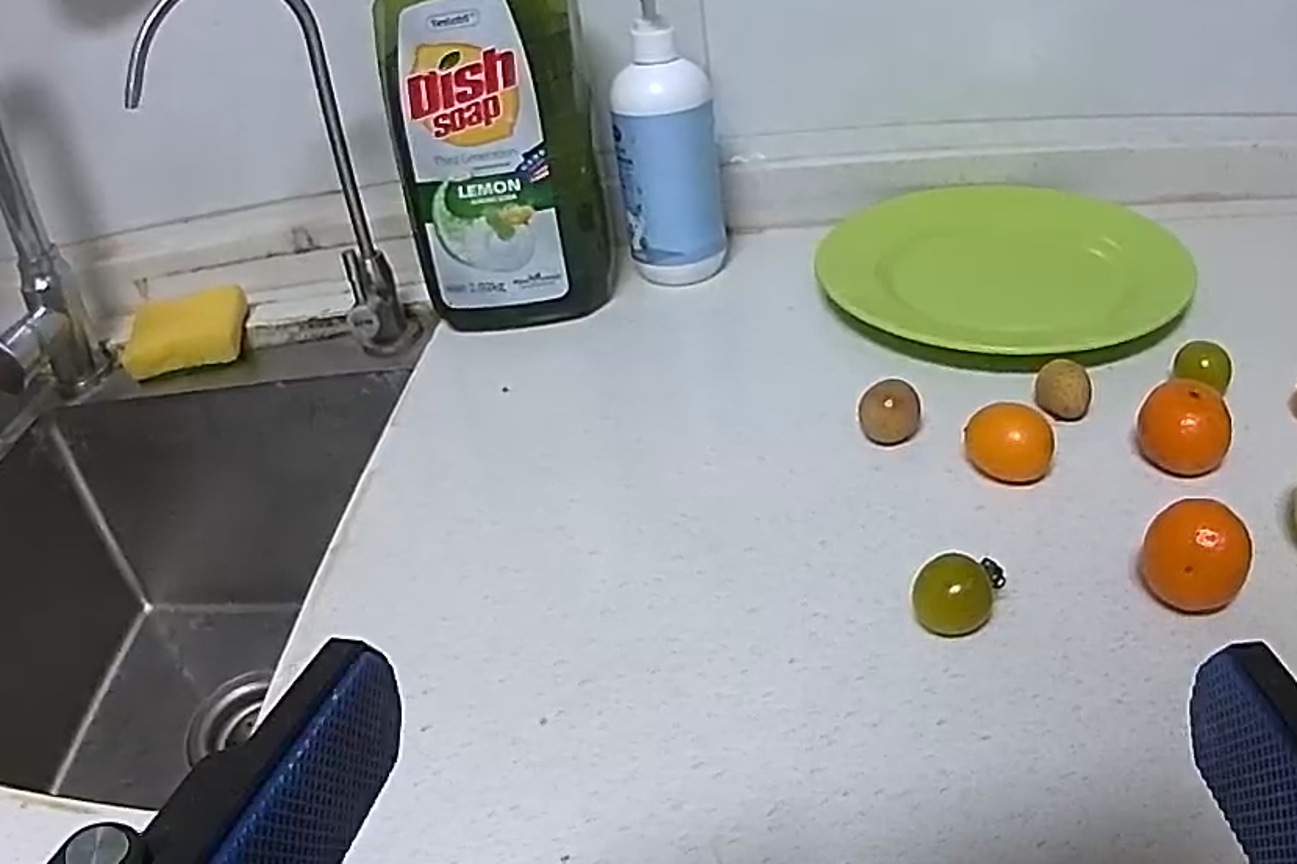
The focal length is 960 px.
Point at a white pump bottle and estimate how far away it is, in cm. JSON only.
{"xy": [664, 161], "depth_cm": 53.7}
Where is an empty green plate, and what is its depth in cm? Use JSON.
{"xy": [1007, 266], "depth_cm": 56.2}
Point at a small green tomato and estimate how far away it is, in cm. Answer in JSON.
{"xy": [953, 592], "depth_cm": 31.8}
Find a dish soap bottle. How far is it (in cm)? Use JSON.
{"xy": [494, 139], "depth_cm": 48.7}
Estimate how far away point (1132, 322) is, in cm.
47.9
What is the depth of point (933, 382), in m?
0.472
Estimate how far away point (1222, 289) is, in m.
0.537
